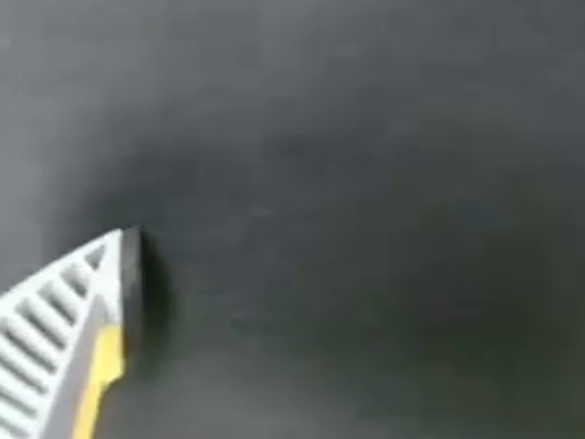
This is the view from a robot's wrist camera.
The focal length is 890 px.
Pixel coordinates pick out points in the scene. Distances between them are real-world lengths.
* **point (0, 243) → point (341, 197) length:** 5.0 centimetres
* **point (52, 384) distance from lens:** 9.7 centimetres
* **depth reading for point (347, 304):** 13.5 centimetres
